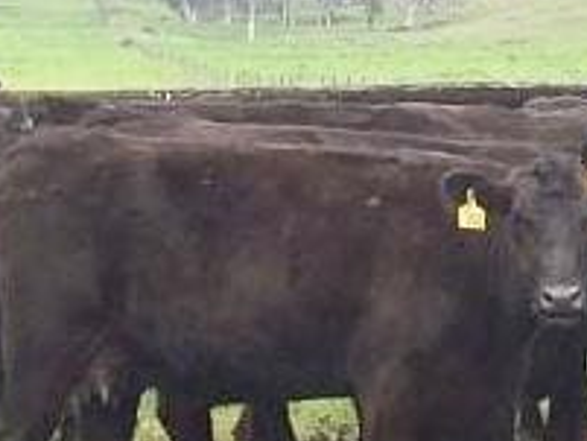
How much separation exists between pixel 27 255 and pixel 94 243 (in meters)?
0.29

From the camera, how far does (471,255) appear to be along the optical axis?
8.87m

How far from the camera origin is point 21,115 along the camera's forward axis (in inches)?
544

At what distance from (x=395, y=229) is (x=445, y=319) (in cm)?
44

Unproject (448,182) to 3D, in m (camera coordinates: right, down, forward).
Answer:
(0.62, -0.15, 8.77)

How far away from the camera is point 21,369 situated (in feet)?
30.3

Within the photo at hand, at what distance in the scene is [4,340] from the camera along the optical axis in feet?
30.8

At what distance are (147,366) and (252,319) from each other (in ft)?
1.83

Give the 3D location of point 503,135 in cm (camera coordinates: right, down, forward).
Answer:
(118, -48, 1222)

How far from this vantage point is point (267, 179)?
9168 millimetres

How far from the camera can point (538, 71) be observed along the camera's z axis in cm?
5356

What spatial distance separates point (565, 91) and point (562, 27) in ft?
199

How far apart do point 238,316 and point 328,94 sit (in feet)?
26.5

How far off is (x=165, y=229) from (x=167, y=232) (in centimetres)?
2

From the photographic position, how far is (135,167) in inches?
364

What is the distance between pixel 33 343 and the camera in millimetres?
9225

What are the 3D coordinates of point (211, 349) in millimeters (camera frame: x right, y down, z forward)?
(-333, 529, 9017)

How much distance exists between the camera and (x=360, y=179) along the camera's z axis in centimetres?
913
